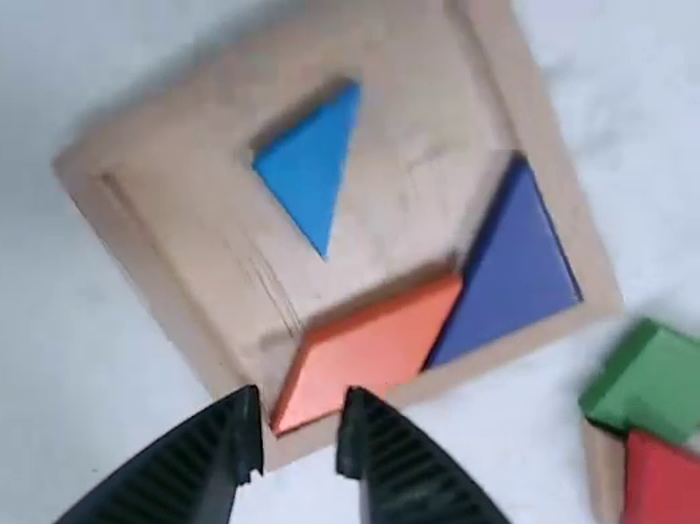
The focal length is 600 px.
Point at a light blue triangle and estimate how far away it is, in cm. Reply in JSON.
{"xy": [312, 167], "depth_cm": 15.8}
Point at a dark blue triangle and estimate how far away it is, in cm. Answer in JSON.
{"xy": [512, 268], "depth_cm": 17.2}
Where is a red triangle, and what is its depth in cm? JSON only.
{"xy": [658, 515], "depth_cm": 19.8}
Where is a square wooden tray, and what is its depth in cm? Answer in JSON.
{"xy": [106, 200], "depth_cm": 16.8}
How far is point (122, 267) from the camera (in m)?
0.177
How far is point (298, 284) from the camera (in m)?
0.180
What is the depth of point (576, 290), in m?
0.174
